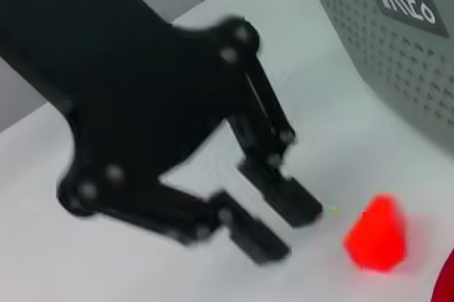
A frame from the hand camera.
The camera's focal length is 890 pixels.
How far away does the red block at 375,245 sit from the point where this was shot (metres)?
0.385m.
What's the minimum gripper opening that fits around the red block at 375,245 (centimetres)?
That'd be about 2.5cm.
